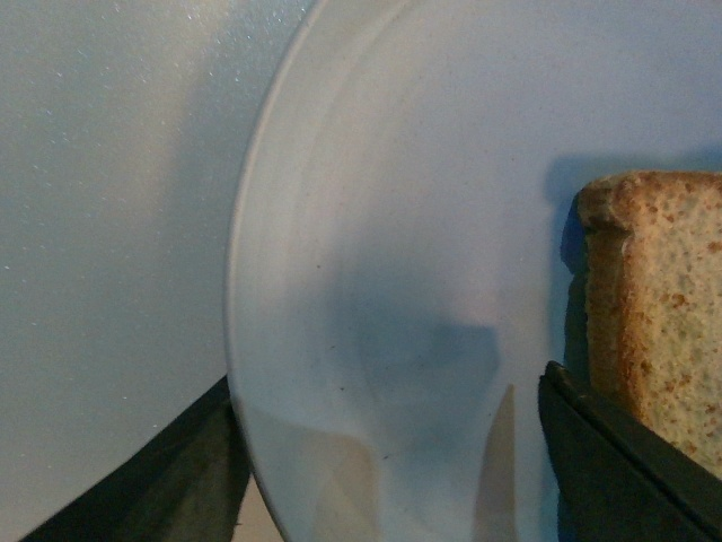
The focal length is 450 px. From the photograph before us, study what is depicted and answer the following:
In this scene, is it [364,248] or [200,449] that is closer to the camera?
[200,449]

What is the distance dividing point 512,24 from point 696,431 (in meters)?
0.104

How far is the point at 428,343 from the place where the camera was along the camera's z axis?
0.107m

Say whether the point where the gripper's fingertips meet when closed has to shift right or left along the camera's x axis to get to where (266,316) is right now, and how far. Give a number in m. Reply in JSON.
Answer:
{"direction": "left", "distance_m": 0.028}

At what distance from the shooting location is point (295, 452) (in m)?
0.092

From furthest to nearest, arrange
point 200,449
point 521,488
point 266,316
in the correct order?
1. point 521,488
2. point 266,316
3. point 200,449

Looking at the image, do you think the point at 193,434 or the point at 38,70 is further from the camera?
the point at 38,70

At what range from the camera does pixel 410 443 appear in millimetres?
107

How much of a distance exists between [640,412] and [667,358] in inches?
0.54

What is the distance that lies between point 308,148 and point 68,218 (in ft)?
0.183

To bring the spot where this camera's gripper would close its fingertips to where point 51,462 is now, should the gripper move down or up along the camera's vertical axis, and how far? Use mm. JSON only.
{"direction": "down", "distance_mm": 20}

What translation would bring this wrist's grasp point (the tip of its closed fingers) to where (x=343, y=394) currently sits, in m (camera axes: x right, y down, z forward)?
(-0.013, 0.005, 0.001)

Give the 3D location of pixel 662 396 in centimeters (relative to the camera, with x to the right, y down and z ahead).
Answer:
(6.8, 2.7, 10.1)

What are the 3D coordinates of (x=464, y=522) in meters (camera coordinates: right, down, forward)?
(0.026, 0.060, 0.110)

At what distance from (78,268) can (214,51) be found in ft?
0.188

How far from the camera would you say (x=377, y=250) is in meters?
0.104

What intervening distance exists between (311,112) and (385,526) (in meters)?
0.095

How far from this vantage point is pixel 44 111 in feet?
0.317

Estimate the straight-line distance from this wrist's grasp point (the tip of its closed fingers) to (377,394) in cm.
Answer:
0.8

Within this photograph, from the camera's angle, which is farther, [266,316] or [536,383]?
[536,383]

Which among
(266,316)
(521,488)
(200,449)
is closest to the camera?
(200,449)

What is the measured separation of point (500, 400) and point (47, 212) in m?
0.113

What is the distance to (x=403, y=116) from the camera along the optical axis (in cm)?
10.4

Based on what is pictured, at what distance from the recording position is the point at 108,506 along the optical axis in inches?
2.35

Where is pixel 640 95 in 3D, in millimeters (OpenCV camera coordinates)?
(73, -48, 116)

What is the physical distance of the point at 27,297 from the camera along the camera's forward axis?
0.098 m

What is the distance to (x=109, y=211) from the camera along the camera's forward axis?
0.328 ft
